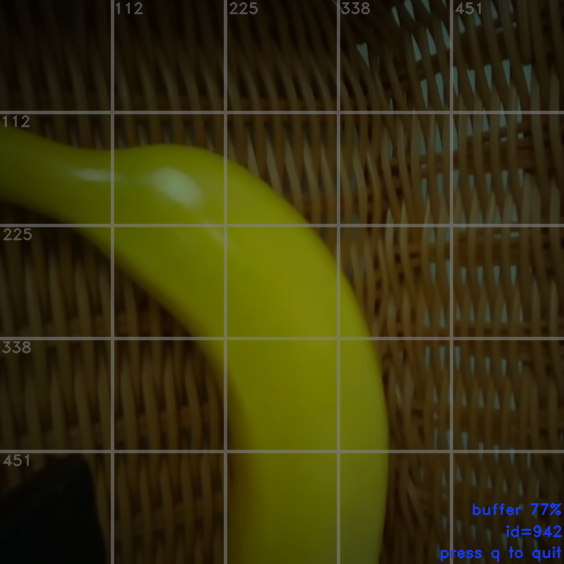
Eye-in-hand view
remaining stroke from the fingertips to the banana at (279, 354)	3 cm
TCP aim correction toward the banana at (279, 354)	left: 2 cm and up: 1 cm
